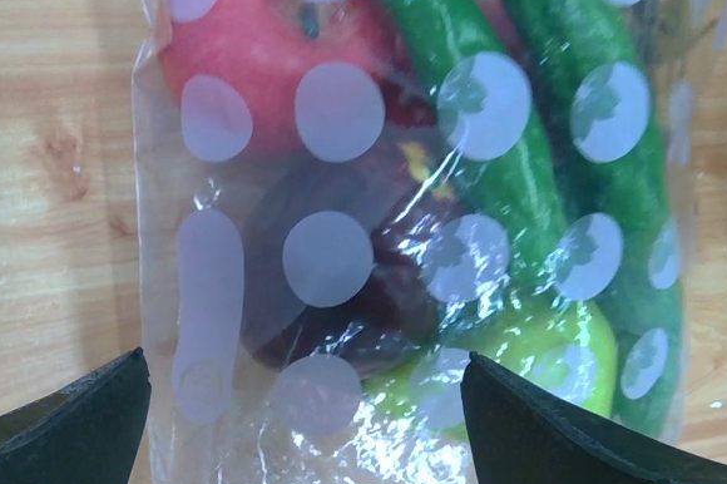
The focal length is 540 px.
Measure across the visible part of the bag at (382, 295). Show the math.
Physical size ~ 19.9 cm
Opposite edges: (142, 290), (683, 302)
Apparent size = sqrt((683 - 142)**2 + (302 - 290)**2) = 541 px
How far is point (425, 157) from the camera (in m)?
0.14
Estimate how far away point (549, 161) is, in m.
0.15
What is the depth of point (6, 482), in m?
0.08
